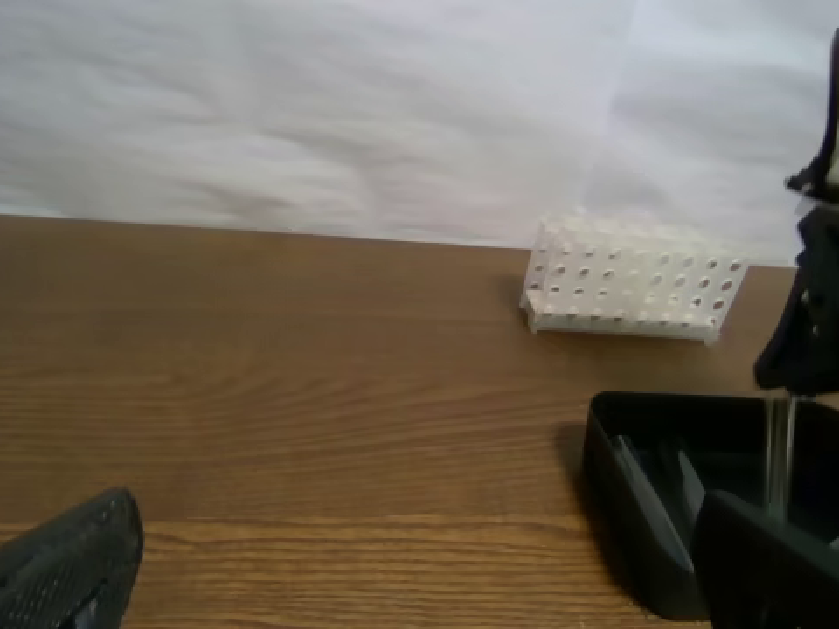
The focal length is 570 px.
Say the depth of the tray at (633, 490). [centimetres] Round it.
30 centimeters
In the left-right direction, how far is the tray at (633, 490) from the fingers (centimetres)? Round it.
right by 11 centimeters
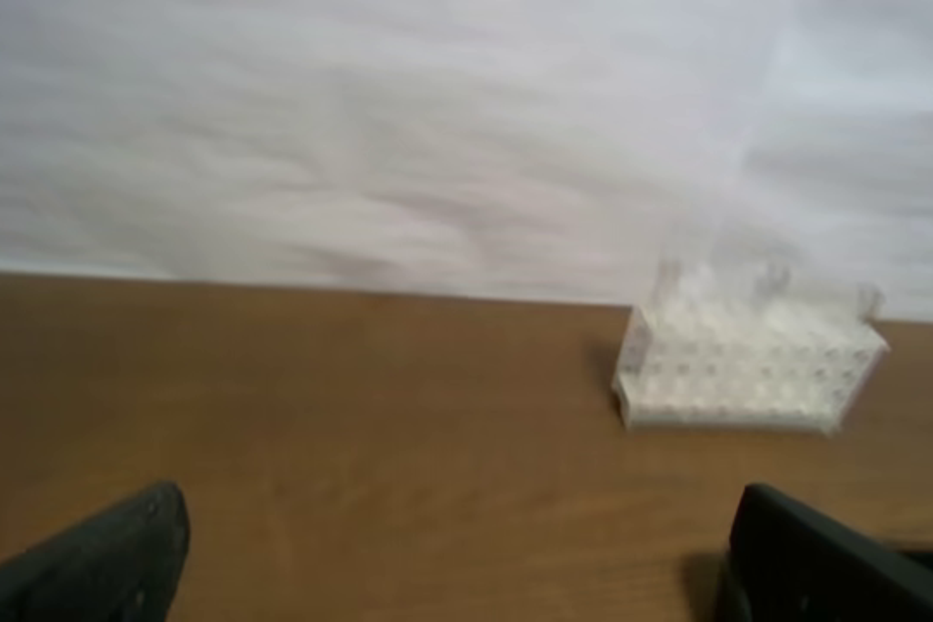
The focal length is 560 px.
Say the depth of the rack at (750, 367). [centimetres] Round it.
43 centimeters
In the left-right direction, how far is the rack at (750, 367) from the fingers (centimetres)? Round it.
right by 22 centimeters
